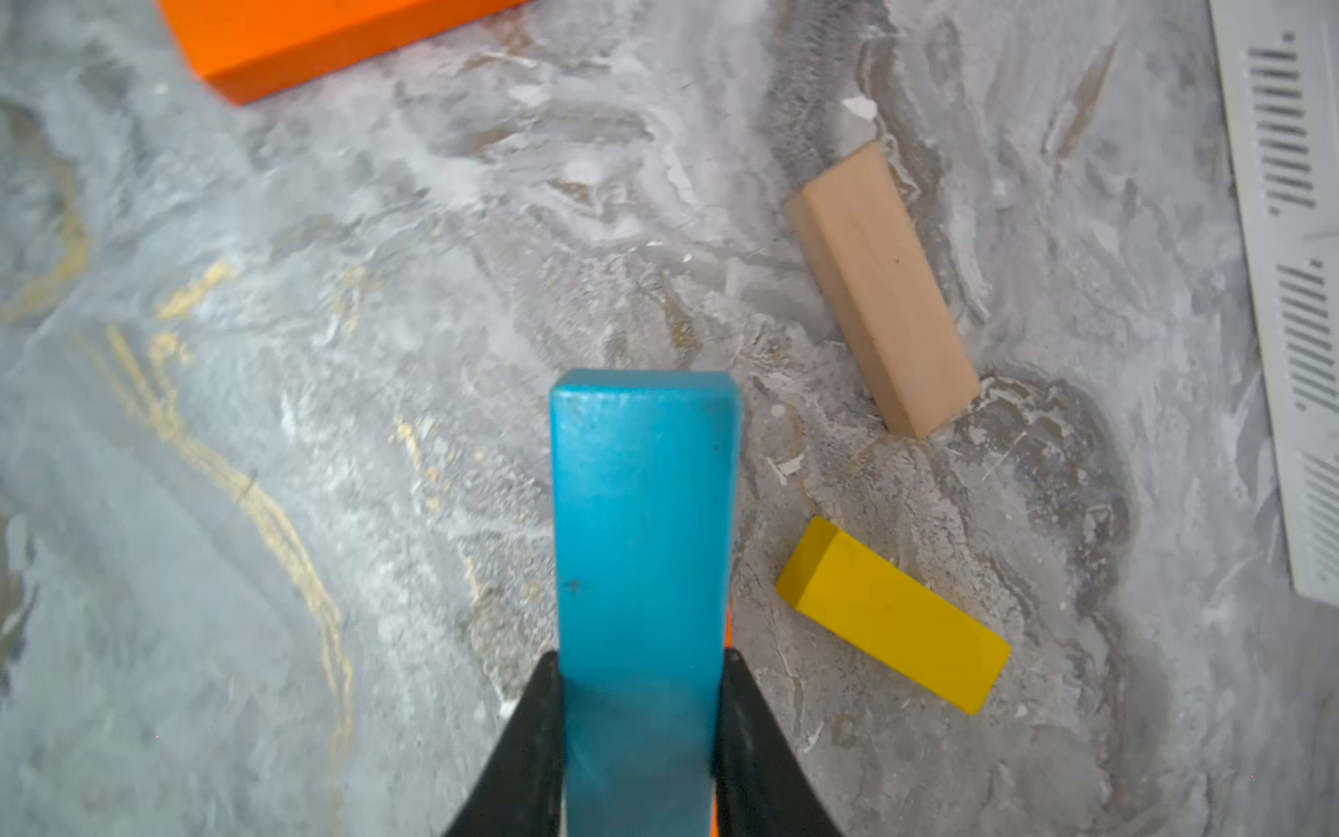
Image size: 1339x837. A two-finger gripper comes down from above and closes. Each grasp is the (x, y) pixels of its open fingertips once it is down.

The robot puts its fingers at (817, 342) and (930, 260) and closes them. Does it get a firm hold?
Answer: Yes

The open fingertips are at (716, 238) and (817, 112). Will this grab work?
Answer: No

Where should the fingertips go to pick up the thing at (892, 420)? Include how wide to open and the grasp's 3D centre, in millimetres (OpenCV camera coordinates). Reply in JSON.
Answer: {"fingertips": [[822, 361], [939, 271]], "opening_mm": 56, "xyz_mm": [86, -33, 168]}

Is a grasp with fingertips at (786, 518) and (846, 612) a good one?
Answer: No

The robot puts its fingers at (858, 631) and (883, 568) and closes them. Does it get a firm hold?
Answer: No

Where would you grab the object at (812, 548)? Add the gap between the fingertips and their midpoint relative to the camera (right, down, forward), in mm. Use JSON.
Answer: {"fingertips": [[853, 676], [923, 550]], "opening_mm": 53, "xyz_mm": [95, 72, 181]}

